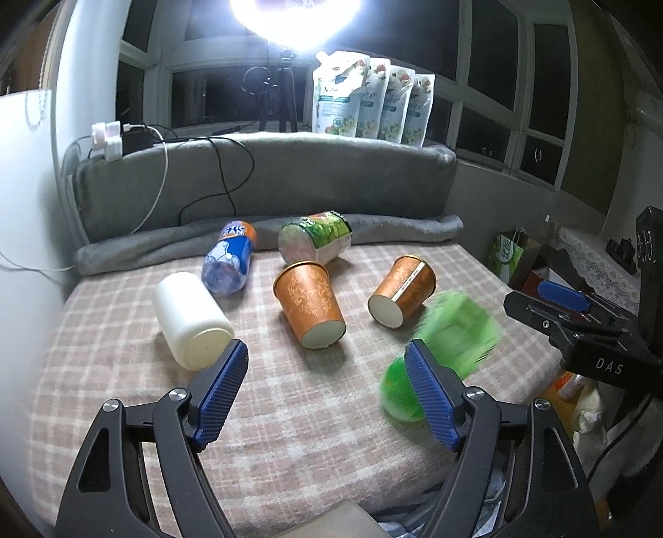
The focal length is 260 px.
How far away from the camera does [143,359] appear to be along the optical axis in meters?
0.23

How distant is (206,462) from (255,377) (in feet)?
0.34

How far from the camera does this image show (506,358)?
0.890 ft

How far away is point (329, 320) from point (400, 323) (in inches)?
3.87

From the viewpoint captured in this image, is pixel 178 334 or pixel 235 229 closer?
pixel 178 334

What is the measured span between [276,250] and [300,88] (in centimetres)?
95.7

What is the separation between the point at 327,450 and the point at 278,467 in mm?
45

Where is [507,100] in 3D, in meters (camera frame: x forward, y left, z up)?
(1.136, -1.283, 1.241)

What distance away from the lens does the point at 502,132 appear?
1308 millimetres

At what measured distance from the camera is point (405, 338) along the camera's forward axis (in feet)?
0.99

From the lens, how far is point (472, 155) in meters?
1.37

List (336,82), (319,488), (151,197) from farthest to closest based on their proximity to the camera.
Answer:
1. (336,82)
2. (151,197)
3. (319,488)

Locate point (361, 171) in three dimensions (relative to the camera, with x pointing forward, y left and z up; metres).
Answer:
(0.462, -0.068, 0.200)

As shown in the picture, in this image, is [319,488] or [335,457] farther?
[335,457]

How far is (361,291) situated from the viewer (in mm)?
374

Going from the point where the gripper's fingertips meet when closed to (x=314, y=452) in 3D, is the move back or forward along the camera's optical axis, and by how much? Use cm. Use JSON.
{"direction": "forward", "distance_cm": 5.0}

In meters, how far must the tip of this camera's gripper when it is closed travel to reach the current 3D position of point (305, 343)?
0.14

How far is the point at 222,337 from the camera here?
8.88 inches

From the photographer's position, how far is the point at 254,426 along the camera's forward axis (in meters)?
0.19

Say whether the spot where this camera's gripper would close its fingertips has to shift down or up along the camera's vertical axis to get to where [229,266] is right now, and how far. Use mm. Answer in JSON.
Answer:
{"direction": "up", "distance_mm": 45}

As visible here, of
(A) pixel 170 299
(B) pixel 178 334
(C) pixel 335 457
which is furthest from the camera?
(A) pixel 170 299

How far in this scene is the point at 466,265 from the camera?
0.47 metres

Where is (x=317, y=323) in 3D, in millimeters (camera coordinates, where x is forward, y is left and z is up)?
(247, 10, -47)

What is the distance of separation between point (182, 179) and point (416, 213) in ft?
1.62

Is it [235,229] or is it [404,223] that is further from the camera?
[404,223]

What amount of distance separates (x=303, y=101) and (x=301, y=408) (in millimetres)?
1207

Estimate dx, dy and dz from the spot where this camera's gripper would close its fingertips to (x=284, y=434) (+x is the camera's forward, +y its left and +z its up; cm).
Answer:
(6.1, 3.8, -10.6)
